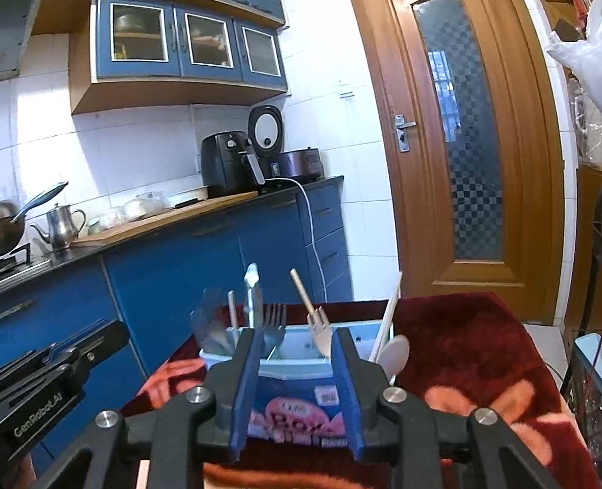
Estimate, in the real 3D scene, the distance from the air fryer at 224,163 to the wooden fork at 318,330.
1.07 m or so.

Estimate, in the real 3D scene, the distance from the wooden spoon at 394,355 to the light blue utensil caddy at 298,375.
0.08 m or so.

Estimate, in the real 3D scene, the distance from pixel 445,171 to pixel 345,261.
0.72 m or so.

